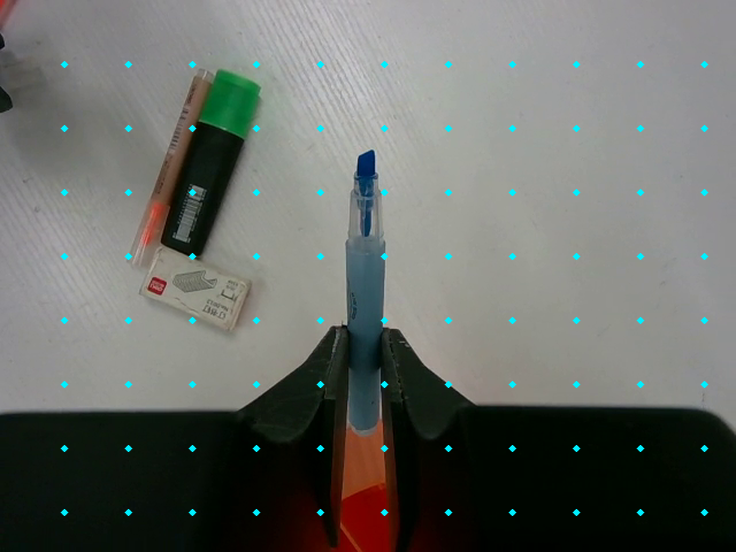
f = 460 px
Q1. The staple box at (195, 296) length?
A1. Approx. 55mm.

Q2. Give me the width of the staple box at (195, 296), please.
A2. Approx. 29mm.

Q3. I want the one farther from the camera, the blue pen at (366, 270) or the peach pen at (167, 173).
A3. The peach pen.

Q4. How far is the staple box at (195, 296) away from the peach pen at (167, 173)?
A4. Approx. 71mm.

